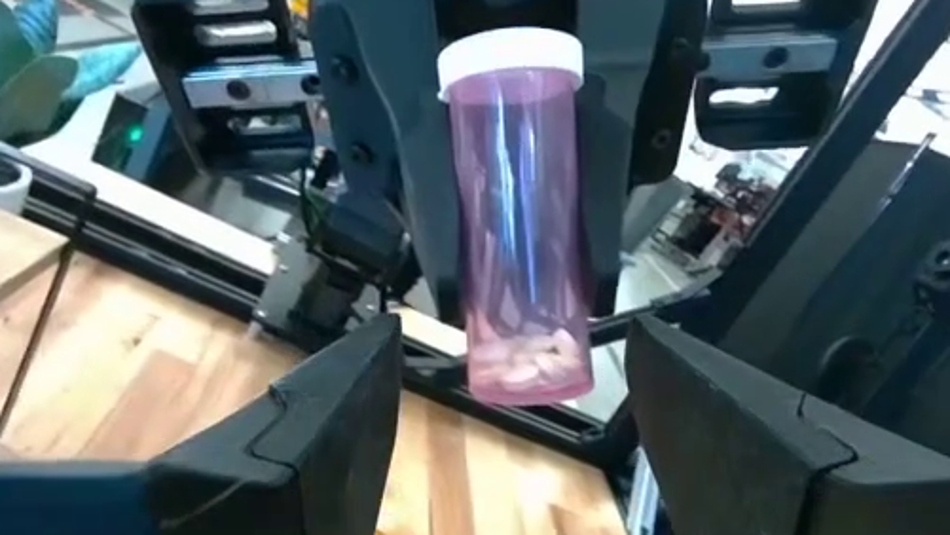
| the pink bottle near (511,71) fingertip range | 5 cm |
